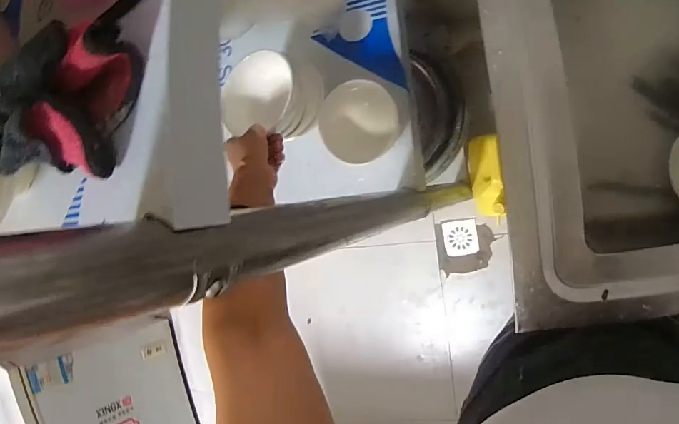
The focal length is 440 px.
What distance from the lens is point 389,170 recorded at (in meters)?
0.615

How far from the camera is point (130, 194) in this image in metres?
0.223

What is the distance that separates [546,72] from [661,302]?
26.5cm

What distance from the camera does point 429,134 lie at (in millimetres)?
888

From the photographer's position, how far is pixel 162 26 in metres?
0.207

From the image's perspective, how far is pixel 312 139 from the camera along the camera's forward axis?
605mm

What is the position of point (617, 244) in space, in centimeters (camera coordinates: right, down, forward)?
(29.7, 4.1, 40.5)

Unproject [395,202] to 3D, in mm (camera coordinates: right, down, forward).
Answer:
(62, -11, 480)

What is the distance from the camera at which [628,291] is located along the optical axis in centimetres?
35.9

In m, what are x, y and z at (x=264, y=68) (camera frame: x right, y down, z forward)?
(-0.105, -0.188, 0.562)

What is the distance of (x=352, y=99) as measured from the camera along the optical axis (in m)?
0.593

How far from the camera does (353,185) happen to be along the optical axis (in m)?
0.607

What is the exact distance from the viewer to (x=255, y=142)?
1.708 ft
